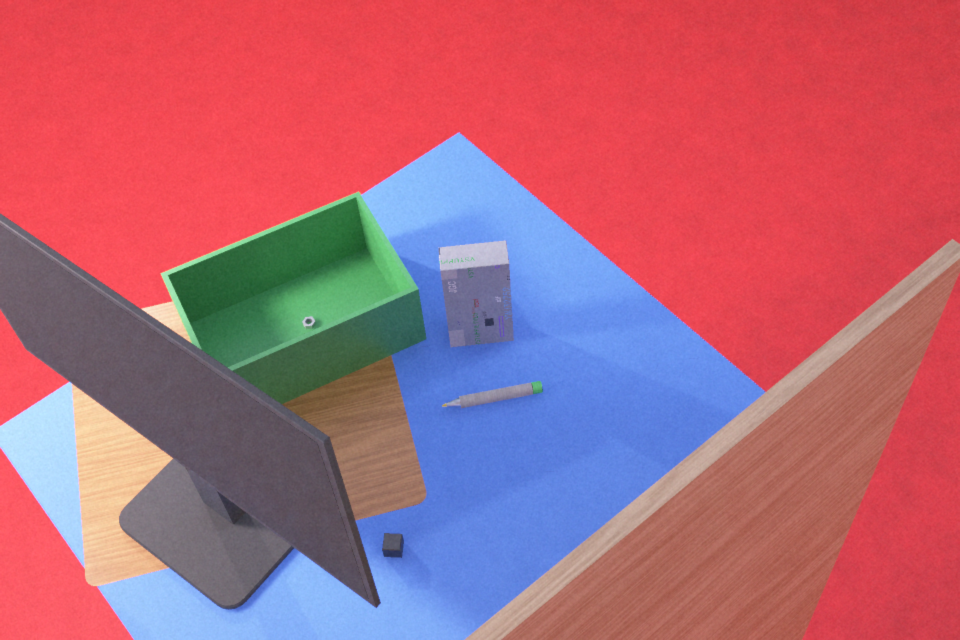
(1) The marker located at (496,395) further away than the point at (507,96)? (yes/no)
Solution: No
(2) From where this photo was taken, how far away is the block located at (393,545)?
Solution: 155 cm
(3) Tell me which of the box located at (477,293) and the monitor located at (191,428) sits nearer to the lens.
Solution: The monitor
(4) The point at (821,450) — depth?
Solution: 133 cm
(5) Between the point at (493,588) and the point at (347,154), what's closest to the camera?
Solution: The point at (493,588)
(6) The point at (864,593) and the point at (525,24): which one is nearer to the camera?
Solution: The point at (864,593)
